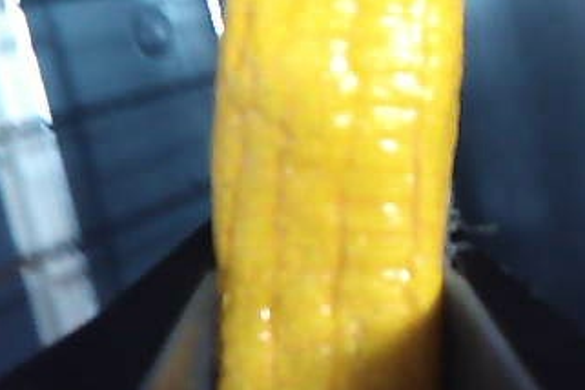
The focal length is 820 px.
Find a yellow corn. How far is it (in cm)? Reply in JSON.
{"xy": [341, 44], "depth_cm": 9.9}
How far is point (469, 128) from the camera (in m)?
0.315
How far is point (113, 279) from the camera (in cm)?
20.6
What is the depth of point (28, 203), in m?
0.195
